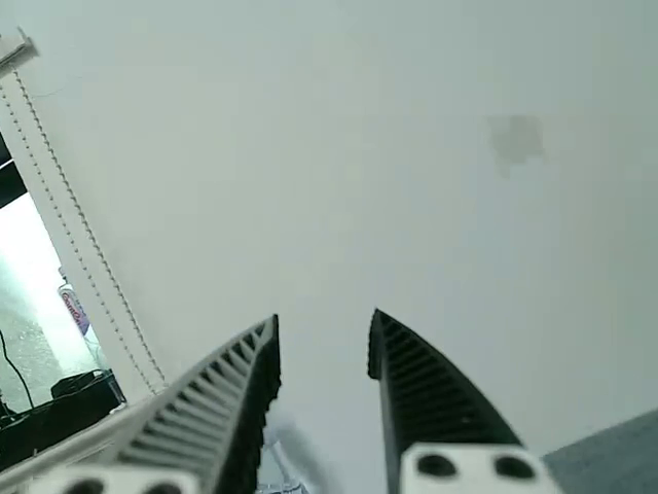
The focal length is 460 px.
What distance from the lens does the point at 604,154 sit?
523mm

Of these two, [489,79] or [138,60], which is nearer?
[489,79]

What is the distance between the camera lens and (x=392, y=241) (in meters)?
0.568

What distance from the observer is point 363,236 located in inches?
22.56

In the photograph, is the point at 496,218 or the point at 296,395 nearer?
the point at 496,218

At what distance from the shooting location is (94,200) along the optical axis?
2.047ft

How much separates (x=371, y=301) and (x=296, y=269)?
10.3 cm

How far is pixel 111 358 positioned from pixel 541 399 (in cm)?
56.0

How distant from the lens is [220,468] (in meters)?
0.077

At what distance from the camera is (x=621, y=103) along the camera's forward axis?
515 mm

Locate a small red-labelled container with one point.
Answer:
[71,307]

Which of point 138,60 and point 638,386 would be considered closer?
point 638,386

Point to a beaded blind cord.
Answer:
[64, 179]

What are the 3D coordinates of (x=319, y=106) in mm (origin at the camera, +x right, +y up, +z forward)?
(-10, 172, 567)

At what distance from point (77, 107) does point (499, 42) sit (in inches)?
21.00

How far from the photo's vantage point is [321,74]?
1.847 ft

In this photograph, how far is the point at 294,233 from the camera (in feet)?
1.923

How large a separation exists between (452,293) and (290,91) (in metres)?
0.317

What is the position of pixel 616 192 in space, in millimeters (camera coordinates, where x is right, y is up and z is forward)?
(326, 62, 525)
